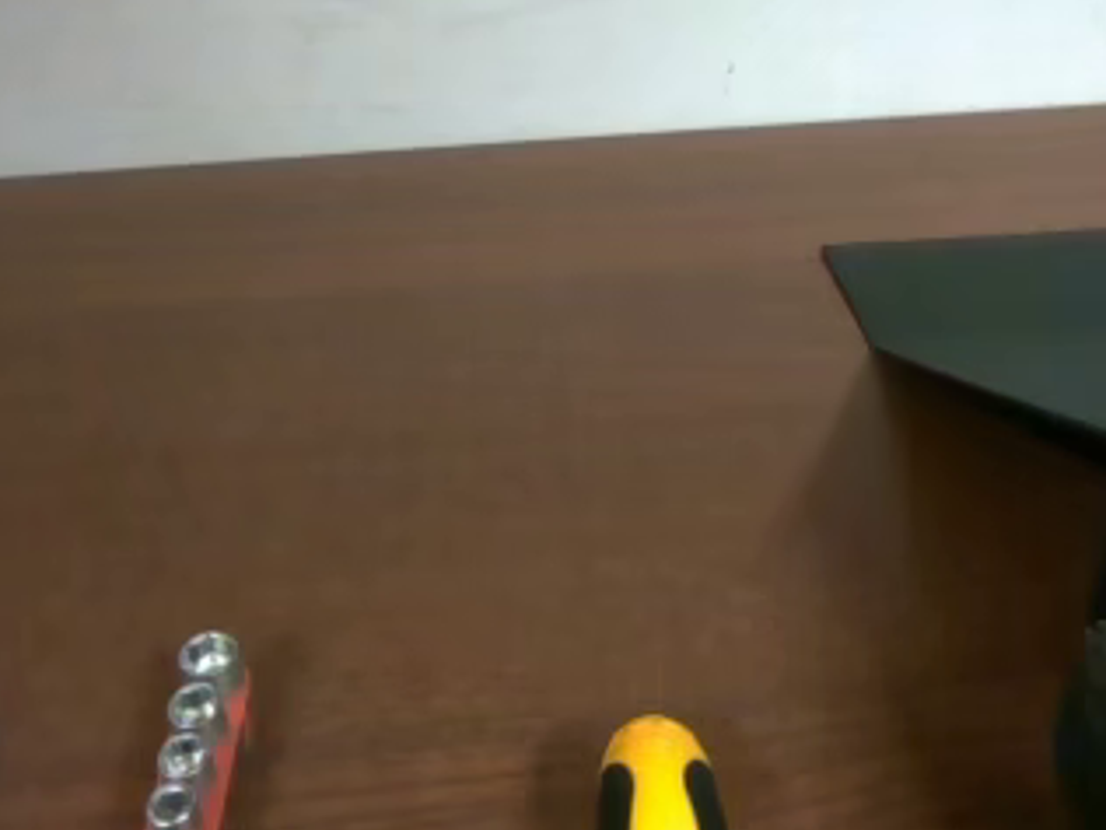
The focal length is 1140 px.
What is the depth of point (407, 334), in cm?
45.5
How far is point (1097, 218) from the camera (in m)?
0.513
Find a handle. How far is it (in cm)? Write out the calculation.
Position in the image: (659, 824)
Opposite edges: (600, 814), (722, 814)
Span in pixels = 722 - 600 = 122 px
Actual span ≈ 2.6 cm
Depth = focal length * actual span / span in pixels = 1140 * 2.6 / 122 = 24.3 cm
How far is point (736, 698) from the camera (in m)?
0.299
